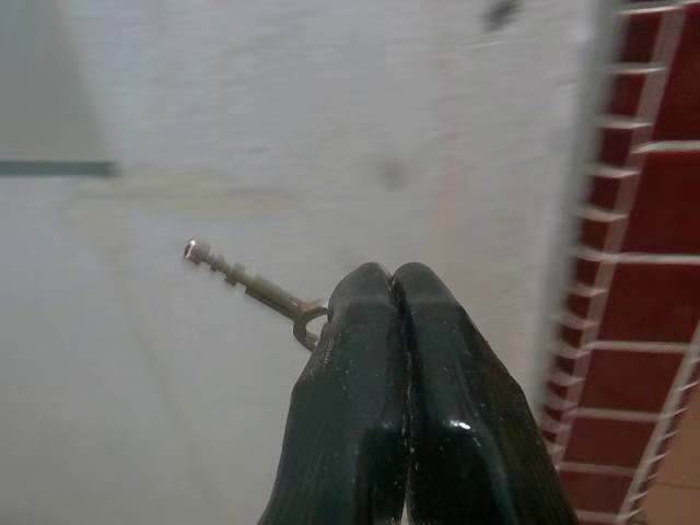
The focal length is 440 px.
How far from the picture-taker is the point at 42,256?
1.084ft

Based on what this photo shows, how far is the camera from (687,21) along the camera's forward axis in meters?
0.171

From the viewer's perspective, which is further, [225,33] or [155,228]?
[155,228]

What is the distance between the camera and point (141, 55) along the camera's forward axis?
0.754 feet

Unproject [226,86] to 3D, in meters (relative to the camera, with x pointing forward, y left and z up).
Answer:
(0.231, 0.063, 0.090)

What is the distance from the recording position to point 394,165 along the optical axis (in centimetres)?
23.4

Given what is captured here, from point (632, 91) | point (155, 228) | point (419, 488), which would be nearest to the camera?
point (419, 488)

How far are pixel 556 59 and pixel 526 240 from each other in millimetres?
90

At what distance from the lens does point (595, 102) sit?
195 millimetres

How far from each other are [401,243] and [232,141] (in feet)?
0.367

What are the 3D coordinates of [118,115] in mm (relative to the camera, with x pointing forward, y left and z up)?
(252, 131, 82)

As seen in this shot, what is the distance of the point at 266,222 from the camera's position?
27.1 centimetres

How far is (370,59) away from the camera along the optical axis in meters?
0.209

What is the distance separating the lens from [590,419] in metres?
0.268

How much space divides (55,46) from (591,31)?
26.4cm

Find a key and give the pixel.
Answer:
[249, 284]

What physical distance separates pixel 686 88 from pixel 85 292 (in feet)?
1.280
